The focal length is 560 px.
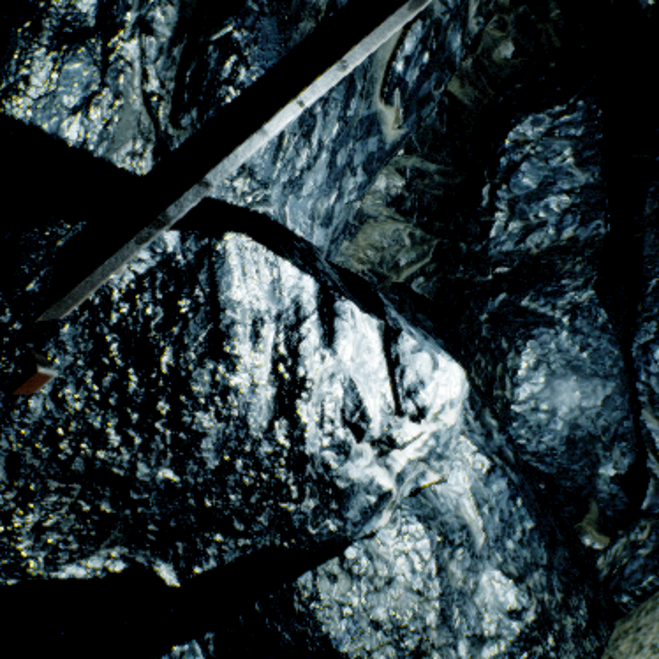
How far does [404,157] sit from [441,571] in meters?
5.16

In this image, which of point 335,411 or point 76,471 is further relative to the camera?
point 335,411

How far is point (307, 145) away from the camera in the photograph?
4.79 metres

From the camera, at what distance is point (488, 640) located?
6667 mm

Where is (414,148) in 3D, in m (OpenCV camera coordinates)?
(1.14, -2.40, 7.26)

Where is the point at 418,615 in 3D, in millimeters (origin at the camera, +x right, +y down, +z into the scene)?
(1001, 3152, 6458)

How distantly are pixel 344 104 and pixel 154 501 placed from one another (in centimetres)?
362

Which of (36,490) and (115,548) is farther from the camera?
(115,548)

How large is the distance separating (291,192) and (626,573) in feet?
22.0

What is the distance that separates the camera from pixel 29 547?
2497mm

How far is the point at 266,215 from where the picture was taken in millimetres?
4824

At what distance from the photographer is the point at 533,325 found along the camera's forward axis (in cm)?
826

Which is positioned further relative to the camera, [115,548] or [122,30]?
[122,30]

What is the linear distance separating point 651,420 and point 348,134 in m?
6.29

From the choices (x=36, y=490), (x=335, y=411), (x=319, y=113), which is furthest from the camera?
(x=319, y=113)

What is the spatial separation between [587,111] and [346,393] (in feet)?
20.7

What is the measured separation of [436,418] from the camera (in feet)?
17.4

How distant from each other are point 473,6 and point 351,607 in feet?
21.9

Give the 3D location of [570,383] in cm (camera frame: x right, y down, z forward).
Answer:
(352, 77, 816)

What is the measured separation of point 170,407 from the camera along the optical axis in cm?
293

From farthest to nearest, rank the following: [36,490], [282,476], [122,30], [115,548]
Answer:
[282,476] > [122,30] > [115,548] > [36,490]

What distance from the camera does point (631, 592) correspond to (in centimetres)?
738

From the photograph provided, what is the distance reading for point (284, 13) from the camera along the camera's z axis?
3898 millimetres
